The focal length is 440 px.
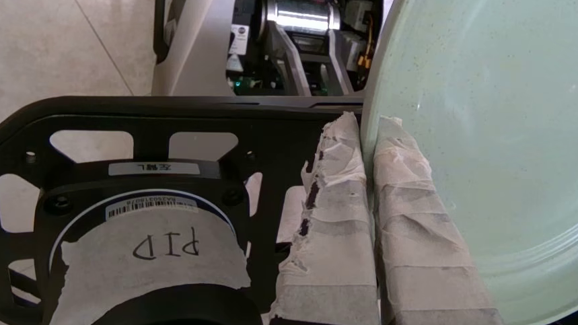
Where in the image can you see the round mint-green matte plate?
(556, 112)

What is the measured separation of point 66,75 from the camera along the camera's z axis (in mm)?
1051

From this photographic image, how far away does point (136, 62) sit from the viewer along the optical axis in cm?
107.9

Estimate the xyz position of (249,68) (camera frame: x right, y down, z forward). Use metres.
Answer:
(-0.080, -0.200, 0.937)

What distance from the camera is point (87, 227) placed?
19.6 centimetres

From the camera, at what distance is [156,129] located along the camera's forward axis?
0.701ft

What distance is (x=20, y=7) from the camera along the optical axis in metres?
0.955

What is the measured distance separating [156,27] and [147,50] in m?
0.230

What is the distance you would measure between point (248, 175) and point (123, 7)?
0.915 meters

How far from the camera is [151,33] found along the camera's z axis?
105.3 centimetres

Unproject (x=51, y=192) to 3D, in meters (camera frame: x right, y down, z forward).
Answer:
(-0.104, 0.013, 0.201)

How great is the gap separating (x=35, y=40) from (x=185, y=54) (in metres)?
0.385

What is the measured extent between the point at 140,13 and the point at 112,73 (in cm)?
16.1

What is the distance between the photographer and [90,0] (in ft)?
3.223

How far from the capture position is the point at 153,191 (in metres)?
0.205

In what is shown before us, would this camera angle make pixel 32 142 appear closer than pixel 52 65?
Yes

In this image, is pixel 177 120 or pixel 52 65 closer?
pixel 177 120
